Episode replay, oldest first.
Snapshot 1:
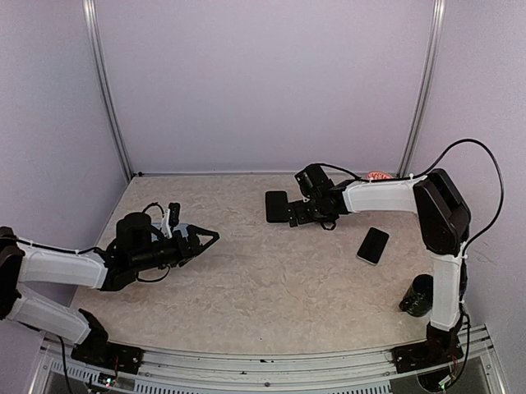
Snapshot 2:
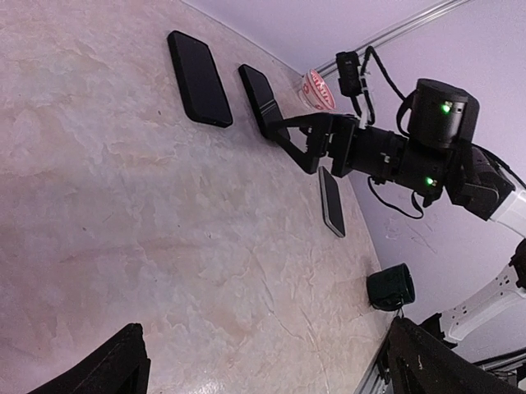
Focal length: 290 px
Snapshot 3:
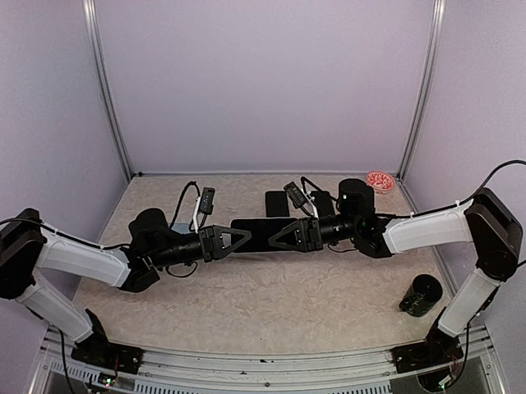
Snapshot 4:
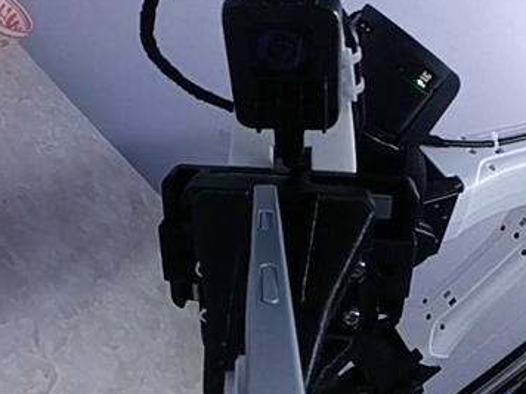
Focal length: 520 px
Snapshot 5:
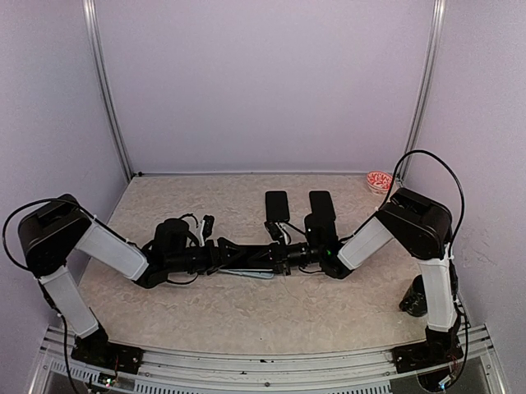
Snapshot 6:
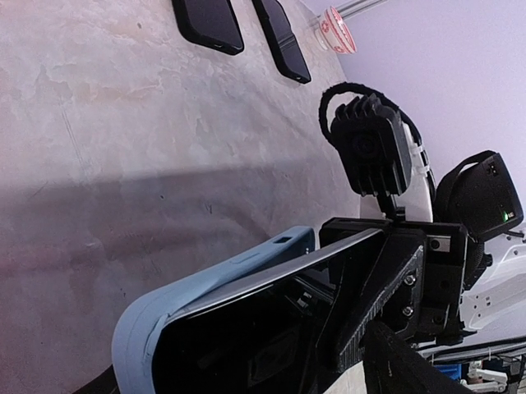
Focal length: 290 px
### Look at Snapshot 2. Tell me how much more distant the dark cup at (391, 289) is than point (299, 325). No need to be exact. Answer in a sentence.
The dark cup at (391, 289) is 0.19 m farther back.

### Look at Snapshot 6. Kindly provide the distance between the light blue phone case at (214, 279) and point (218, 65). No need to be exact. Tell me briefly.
Roughly 0.21 m in a straight line.

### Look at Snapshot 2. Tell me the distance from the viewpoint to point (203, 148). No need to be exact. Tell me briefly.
Close to 0.32 m.

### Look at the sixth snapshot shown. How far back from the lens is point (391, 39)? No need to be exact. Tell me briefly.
Roughly 0.63 m from the viewpoint.

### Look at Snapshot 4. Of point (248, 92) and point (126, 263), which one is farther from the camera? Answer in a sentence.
The farther one is point (126, 263).

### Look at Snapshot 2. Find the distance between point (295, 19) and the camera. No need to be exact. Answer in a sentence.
That's 0.59 m.

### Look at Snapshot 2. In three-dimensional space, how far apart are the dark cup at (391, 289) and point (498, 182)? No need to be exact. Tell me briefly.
Best guess: 0.35 m.

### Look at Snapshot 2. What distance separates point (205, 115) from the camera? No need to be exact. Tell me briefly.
Estimated at 0.33 m.

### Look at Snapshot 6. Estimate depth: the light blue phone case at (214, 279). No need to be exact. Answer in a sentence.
Its depth is about 0.08 m.

